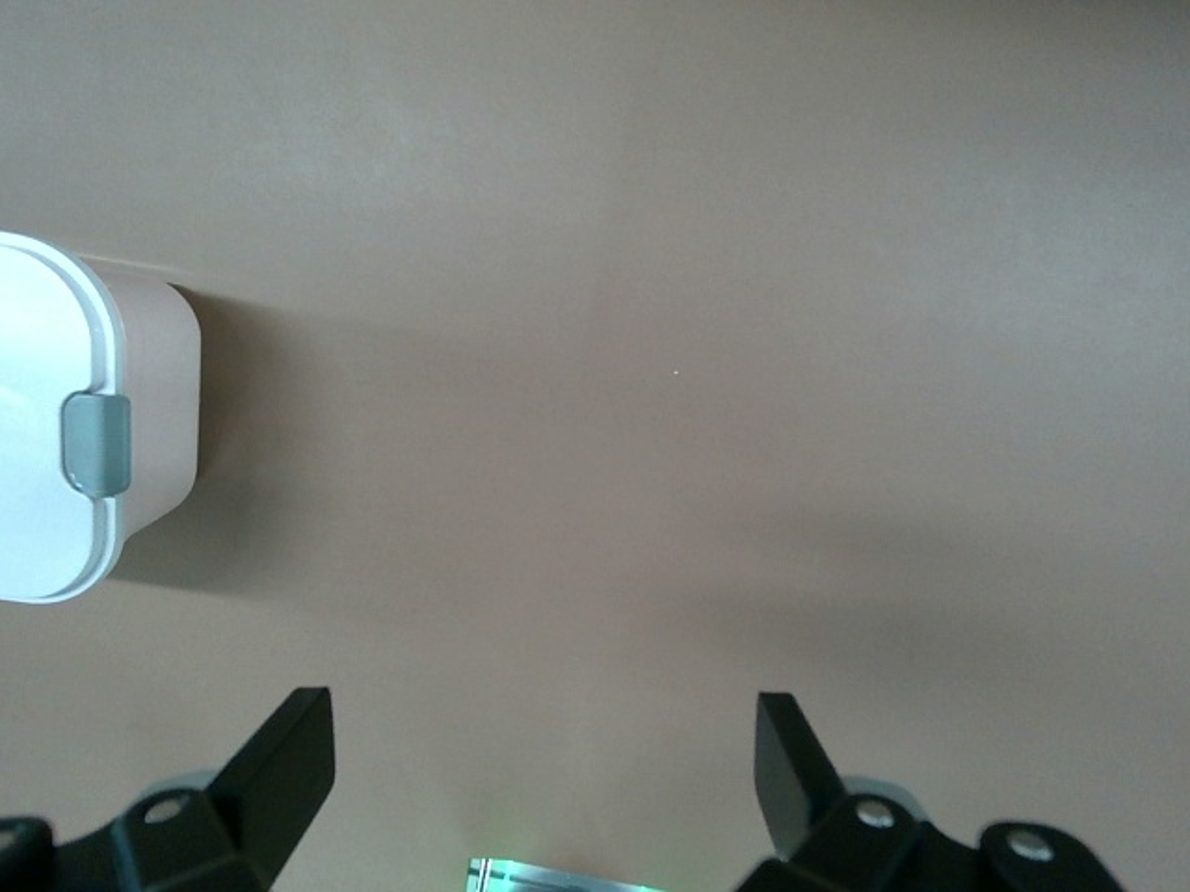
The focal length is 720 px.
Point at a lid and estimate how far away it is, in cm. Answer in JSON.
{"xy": [64, 407], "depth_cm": 41.8}
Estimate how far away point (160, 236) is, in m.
0.562
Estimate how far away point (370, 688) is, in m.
0.641
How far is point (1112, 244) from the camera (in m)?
0.539
